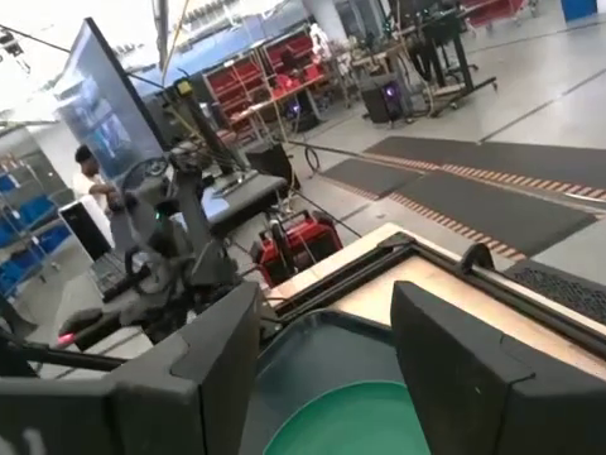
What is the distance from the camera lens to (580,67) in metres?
4.017

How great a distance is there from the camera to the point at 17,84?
13.021ft

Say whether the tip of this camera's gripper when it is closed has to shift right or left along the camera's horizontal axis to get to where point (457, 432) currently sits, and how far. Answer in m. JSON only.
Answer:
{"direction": "right", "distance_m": 0.021}

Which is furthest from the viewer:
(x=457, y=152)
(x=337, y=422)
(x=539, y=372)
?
(x=457, y=152)

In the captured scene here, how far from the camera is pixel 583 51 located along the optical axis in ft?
14.370

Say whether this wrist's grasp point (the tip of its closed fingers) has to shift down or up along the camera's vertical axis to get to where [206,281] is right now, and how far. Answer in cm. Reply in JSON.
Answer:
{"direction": "down", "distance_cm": 5.2}

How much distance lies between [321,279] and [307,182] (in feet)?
12.140

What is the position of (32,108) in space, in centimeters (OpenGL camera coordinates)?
(-280.3, 123.4, -408.2)

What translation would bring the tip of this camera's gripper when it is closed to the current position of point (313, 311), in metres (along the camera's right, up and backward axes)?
(0.013, -0.142, -0.673)

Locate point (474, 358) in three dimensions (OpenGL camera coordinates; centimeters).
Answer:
(2.8, -2.1, -6.7)

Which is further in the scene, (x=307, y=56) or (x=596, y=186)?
(x=307, y=56)

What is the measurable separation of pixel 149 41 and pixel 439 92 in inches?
128.37

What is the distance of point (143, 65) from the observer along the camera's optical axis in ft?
14.139

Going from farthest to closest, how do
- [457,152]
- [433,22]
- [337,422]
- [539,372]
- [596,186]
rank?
1. [433,22]
2. [457,152]
3. [596,186]
4. [337,422]
5. [539,372]

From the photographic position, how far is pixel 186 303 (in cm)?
53.5

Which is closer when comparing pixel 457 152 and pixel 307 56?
pixel 457 152

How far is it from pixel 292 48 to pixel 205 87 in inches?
46.62

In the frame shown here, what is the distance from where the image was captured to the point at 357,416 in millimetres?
536

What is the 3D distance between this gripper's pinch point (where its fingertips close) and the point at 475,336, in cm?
4.3

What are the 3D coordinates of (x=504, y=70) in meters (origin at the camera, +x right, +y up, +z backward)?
(2.407, 1.885, -4.950)

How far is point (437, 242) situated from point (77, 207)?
195.8 cm

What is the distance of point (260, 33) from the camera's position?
487.3 centimetres

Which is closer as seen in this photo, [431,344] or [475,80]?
[431,344]

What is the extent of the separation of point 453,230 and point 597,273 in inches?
33.26

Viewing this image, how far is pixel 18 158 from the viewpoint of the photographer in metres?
4.173

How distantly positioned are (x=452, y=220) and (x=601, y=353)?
88.53 inches

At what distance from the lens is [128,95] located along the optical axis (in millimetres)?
879
